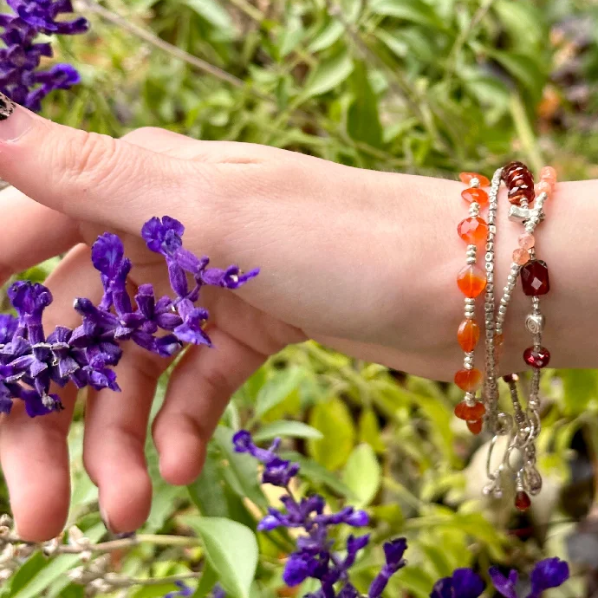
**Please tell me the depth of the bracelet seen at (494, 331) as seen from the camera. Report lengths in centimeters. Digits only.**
32.3

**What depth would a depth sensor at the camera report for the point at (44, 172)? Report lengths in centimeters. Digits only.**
29.7

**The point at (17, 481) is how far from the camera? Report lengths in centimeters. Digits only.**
30.7

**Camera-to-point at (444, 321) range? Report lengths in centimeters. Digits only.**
32.7

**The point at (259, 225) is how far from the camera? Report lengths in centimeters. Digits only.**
30.6

